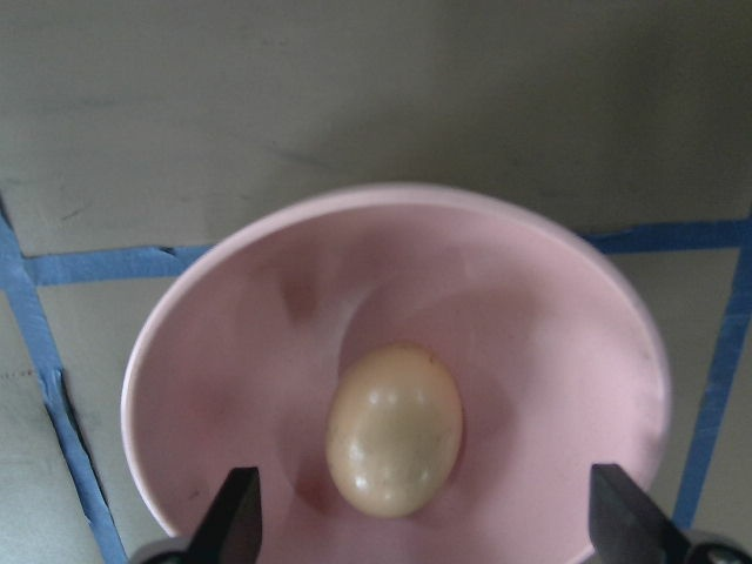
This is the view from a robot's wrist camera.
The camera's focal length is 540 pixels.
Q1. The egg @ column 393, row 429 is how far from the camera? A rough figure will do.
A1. 16 cm.

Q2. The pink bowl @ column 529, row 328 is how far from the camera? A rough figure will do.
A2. 17 cm.

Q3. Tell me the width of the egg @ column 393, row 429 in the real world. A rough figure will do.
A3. 4 cm.

